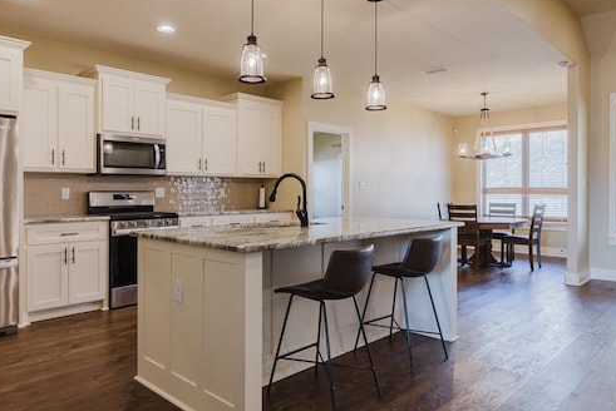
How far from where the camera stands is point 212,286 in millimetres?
2146

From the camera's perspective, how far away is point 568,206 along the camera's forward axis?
5.51 m

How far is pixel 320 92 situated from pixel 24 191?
3058 millimetres

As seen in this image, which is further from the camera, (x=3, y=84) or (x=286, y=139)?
(x=286, y=139)

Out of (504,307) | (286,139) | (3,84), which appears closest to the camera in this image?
(3,84)

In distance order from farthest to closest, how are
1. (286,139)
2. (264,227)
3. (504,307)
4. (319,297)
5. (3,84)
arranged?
(286,139), (504,307), (3,84), (264,227), (319,297)

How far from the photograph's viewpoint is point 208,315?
85.8 inches

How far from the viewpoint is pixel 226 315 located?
6.83 ft

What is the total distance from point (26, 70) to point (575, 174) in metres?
5.85

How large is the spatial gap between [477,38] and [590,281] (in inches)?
132

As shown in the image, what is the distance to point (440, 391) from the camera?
8.46ft

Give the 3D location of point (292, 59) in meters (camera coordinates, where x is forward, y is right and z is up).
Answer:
(5.05, -0.17, 1.63)

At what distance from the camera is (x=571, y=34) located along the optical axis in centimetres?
518

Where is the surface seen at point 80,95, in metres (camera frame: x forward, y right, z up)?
(4.26, -2.17, 1.05)

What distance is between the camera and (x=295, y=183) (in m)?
5.90

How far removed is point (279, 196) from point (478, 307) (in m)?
2.84

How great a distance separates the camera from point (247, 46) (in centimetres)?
264

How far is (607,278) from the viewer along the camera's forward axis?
18.9 ft

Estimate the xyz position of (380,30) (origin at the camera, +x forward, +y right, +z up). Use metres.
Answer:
(4.20, 0.67, 1.61)

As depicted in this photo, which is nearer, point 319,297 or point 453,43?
point 319,297

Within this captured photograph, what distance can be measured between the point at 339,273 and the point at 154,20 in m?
2.95

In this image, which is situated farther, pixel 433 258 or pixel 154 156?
pixel 154 156

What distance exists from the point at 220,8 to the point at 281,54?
1274mm
